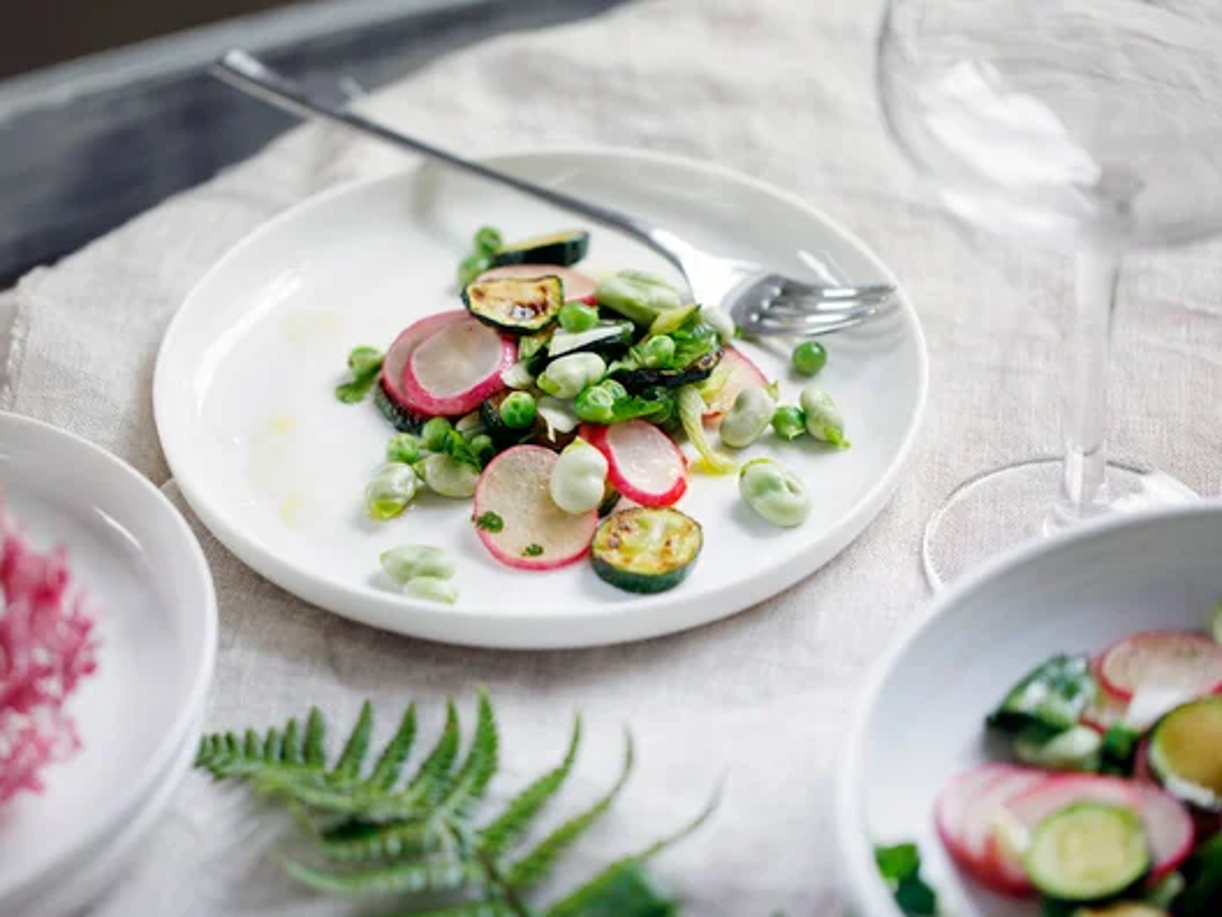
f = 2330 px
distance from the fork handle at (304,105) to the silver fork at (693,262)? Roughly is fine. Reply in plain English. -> It's about 13 cm.
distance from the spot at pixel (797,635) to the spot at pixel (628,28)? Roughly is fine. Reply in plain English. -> It's about 30 cm.
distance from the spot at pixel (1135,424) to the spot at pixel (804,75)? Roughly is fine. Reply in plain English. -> It's about 20 cm.
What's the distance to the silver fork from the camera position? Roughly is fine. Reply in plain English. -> Roughly 62 cm.
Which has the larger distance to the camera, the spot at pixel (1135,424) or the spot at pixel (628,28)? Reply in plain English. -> The spot at pixel (628,28) sits farther back.
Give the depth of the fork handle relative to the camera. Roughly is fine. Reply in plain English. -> I'd estimate 68 cm.
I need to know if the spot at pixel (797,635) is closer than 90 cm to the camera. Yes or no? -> Yes
